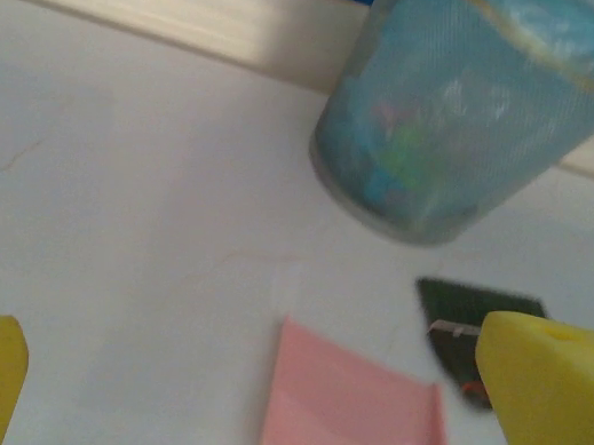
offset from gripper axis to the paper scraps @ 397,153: right 13.7 cm and down 9.2 cm
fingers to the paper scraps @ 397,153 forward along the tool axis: 30.7 cm
